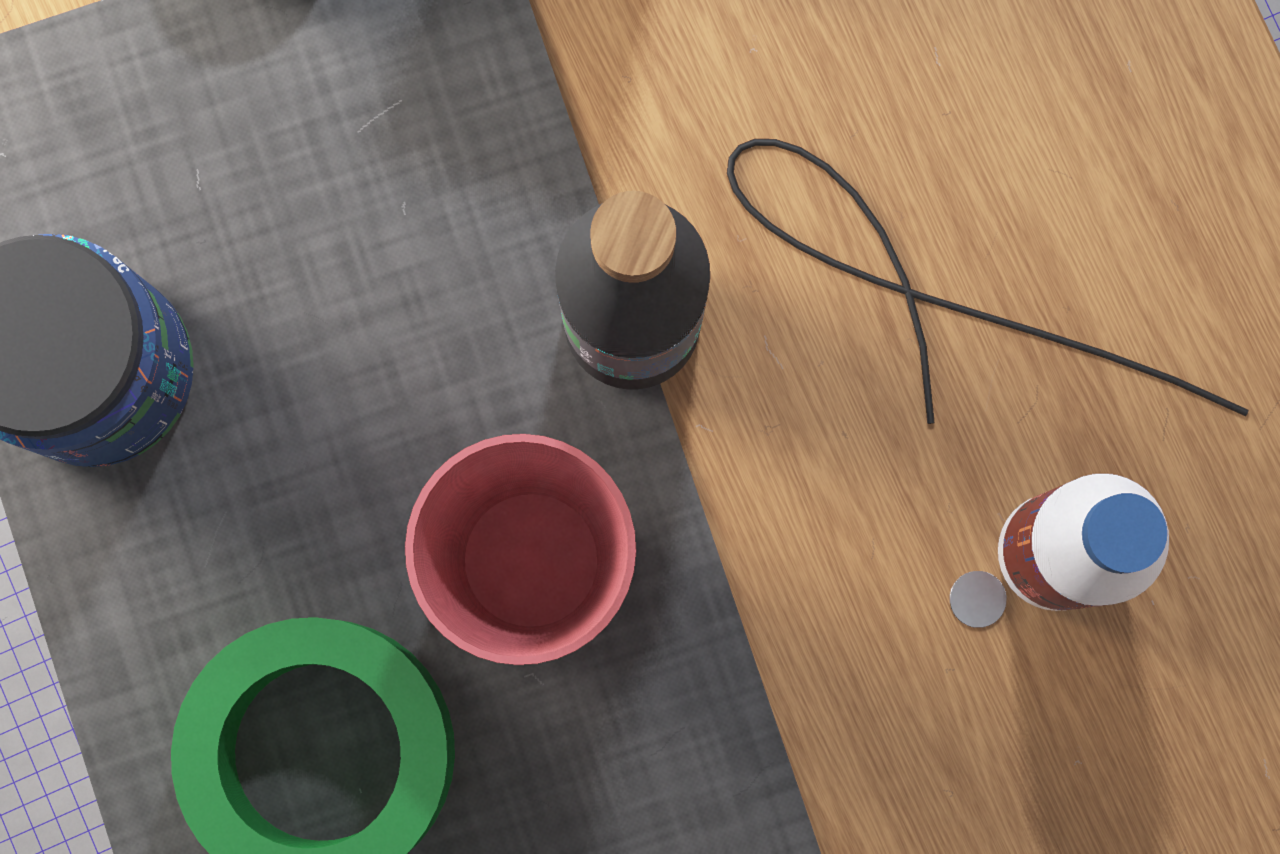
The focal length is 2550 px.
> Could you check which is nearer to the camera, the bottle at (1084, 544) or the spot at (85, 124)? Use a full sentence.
Of the bottle at (1084, 544) and the spot at (85, 124), the lower depth value goes to the bottle at (1084, 544).
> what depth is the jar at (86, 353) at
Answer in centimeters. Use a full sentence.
In camera coordinates, the jar at (86, 353) has a depth of 100.5 cm.
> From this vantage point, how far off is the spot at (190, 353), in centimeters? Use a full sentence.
The spot at (190, 353) lies at roughly 111.0 cm from the camera.
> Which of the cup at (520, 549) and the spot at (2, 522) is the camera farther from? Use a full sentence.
Of the cup at (520, 549) and the spot at (2, 522), the camera is farther from the spot at (2, 522).
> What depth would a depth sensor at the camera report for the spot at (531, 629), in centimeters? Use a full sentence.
The z-distance from the camera to the spot at (531, 629) is 109.4 cm.
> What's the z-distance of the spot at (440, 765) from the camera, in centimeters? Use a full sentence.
In camera coordinates, the spot at (440, 765) has a depth of 105.7 cm.
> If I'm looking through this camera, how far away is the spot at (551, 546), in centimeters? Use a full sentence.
The distance between the lens and the spot at (551, 546) is 111.0 cm.
